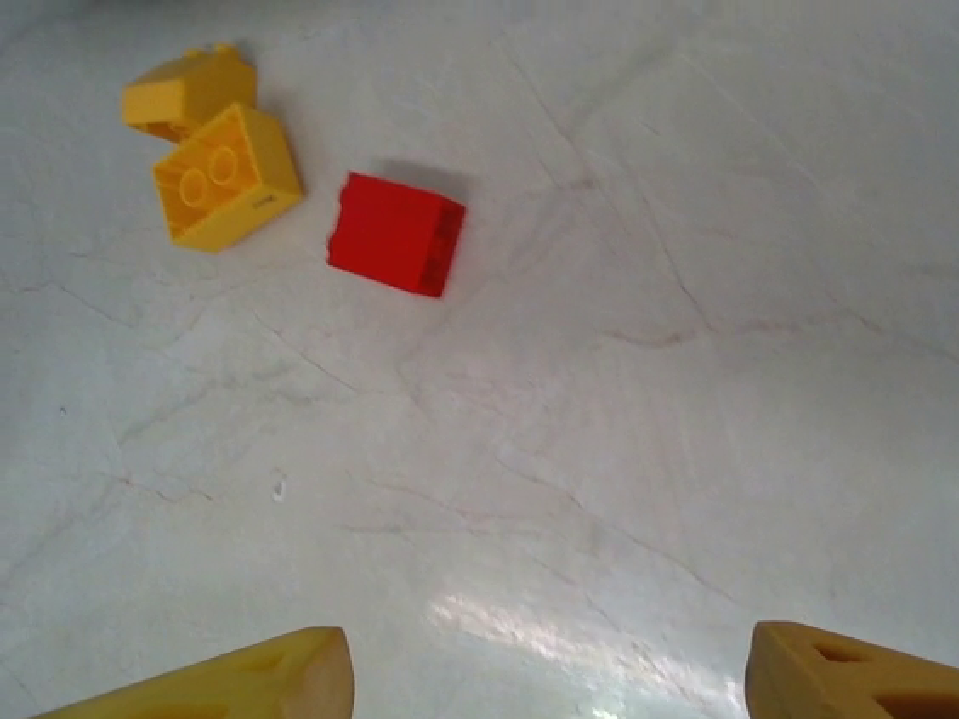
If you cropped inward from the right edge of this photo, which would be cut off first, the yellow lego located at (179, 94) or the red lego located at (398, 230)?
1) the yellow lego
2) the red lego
2

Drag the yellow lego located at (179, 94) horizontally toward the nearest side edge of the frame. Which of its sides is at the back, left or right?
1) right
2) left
1

